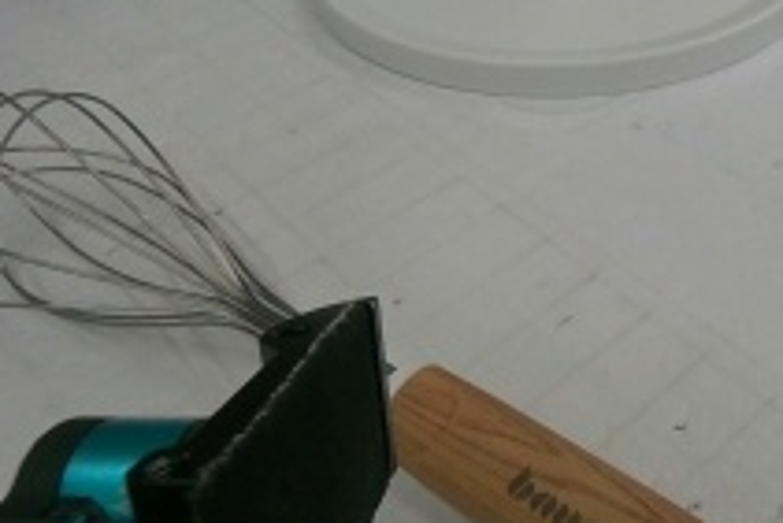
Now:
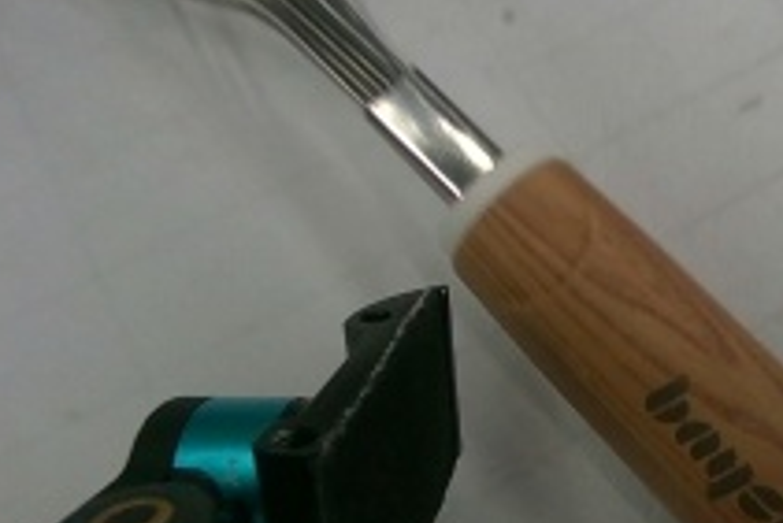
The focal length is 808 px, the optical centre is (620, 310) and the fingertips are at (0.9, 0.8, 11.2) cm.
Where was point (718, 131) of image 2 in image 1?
[547, 341]
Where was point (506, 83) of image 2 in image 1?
[400, 341]
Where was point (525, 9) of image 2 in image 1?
[407, 295]
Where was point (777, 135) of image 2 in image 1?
[586, 335]
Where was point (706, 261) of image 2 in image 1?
[552, 418]
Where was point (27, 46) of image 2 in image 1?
[65, 382]
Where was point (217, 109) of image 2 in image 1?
[203, 393]
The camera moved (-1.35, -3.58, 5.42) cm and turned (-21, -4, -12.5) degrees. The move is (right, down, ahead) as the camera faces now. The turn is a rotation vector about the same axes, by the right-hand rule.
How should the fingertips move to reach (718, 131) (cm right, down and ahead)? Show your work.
In image 1: (547, 341)
Lens distortion: small
Corrected for the turn = (547, 341) rotated by (21, 4, 12.5) degrees = (630, 26)
Shift in y = 26 - 131 = -105 px
Pixels from centre = 26 - 310 = -284 px
Depth = (focal length * move down - pixels from centre * move ahead) / shift = (808 * (-3.58) - (-284) * 5.42) / (-105) = (-2892.64 - (-1539.28)) / (-105) = -1353.36 / (-105) = 12.9 cm
Right of the camera = (x - centre x) * depth / focal length = (718 - 620) * 12.9 / 808 = 1.6 cm
Down from the camera = (y - centre y) * depth / focal length = (131 - 310) * 12.9 / 808 = -2.9 cm
From the fingertips = (right, down, depth) - fingertips = (1.6, -2.9, 12.9) - (0.9, 0.8, 11.2) = (0.7, -3.7, 1.7) cm
Would the fingertips close on that exact spot? no
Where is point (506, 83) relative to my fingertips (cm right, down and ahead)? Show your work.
In image 1: (400, 341)
Lens distortion: small
Corrected for the turn = (400, 341) rotated by (21, 4, 12.5) degrees = (479, -7)
Shift in y = -7 - 83 = -90 px
Pixels from centre = -7 - 310 = -317 px
Depth = (focal length * move down - pixels from centre * move ahead) / shift = (808 * (-3.58) - (-317) * 5.42) / (-90) = (-2892.64 - (-1718.14)) / (-90) = -1174.5 / (-90) = 13.1 cm
Right of the camera = (x - centre x) * depth / focal length = (506 - 620) * 13.1 / 808 = -1.8 cm
Down from the camera = (y - centre y) * depth / focal length = (83 - 310) * 13.1 / 808 = -3.7 cm
From the fingertips = (right, down, depth) - fingertips = (-1.8, -3.7, 13.1) - (0.9, 0.8, 11.2) = (-2.7, -4.5, 1.9) cm
Would the fingertips close on that exact spot? no
